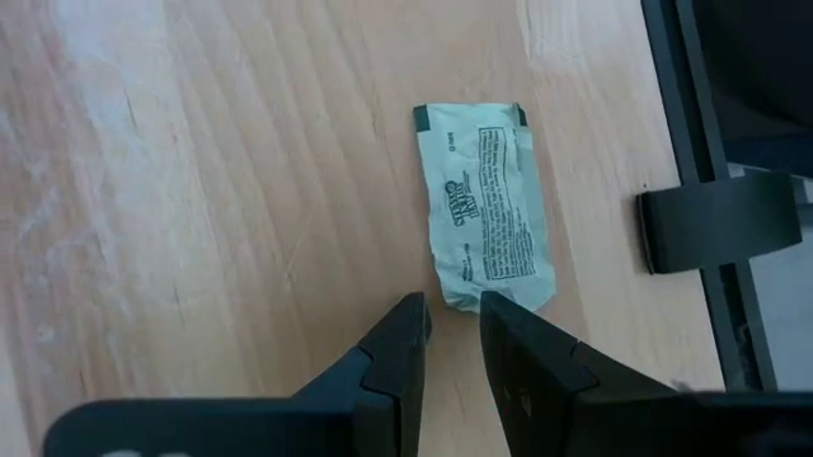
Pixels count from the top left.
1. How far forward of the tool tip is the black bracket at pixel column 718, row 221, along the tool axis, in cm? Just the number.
1.9
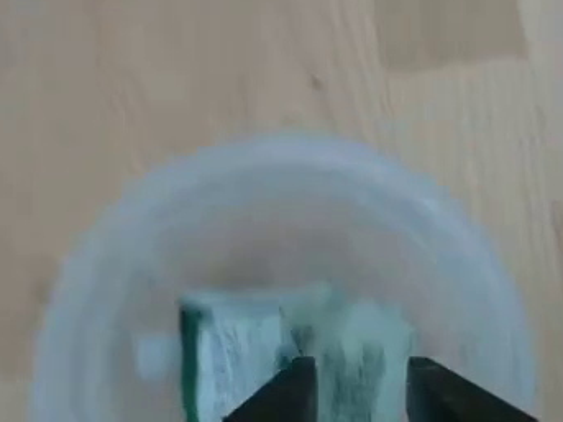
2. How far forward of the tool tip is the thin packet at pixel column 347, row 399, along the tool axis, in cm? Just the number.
3.5
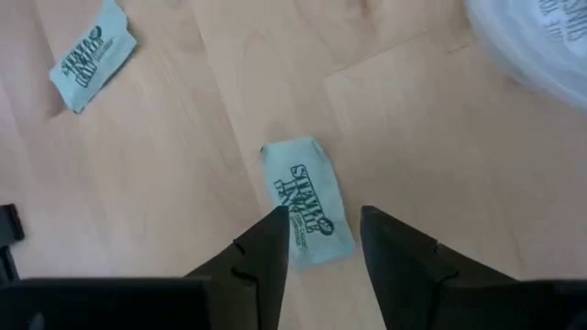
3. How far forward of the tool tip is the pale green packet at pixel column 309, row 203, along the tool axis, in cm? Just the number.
2.1
